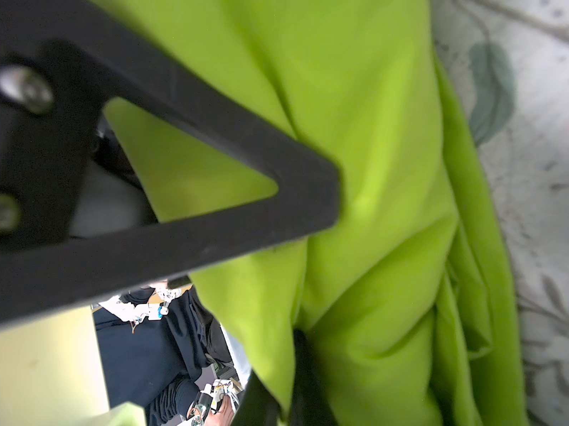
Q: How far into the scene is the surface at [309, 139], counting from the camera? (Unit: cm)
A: 6.3 cm
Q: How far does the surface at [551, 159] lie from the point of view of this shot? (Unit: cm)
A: 5.4 cm
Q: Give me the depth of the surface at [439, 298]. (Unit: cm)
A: 7.2 cm
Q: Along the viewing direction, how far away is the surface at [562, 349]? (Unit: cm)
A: 5.9 cm
